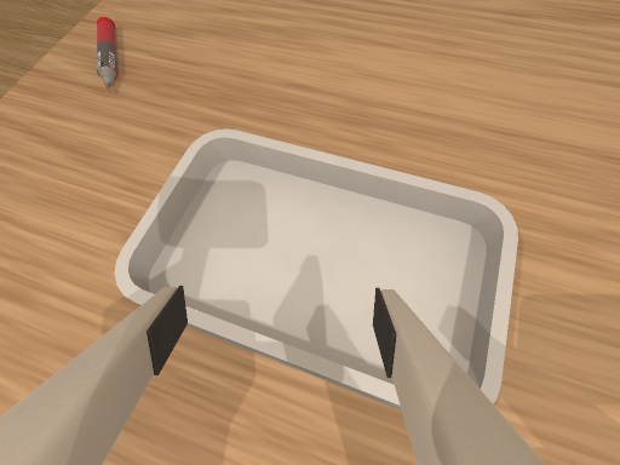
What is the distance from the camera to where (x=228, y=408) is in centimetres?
18.7

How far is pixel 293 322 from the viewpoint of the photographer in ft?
0.665

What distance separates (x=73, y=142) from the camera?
279 mm

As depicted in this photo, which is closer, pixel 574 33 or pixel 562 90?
pixel 562 90

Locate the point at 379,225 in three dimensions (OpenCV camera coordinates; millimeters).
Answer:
(46, -4, 229)

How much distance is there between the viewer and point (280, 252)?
223 millimetres

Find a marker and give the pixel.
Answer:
[107, 51]

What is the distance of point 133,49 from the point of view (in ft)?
1.082

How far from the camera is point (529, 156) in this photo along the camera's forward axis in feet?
0.825

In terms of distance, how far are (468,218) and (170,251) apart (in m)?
0.192

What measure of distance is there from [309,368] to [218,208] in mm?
126

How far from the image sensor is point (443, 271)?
0.212 metres

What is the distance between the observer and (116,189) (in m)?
0.256

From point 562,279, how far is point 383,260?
4.20 inches

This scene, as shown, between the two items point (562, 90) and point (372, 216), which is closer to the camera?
point (372, 216)

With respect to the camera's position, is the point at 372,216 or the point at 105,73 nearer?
the point at 372,216

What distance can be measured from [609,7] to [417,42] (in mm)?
185

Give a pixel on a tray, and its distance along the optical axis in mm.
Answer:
[325, 258], 220 mm

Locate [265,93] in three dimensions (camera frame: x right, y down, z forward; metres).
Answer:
(-0.037, -0.117, 0.294)
